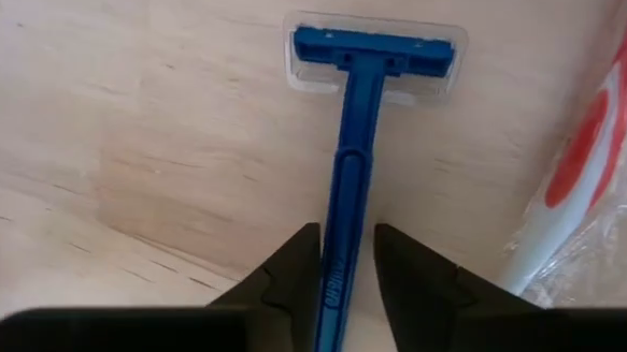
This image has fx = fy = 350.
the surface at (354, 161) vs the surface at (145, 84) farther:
the surface at (145, 84)
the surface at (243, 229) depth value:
12.0 cm
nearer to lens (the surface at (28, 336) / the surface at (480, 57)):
the surface at (28, 336)
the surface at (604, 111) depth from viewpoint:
8.2 cm
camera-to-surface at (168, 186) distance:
12.2 cm
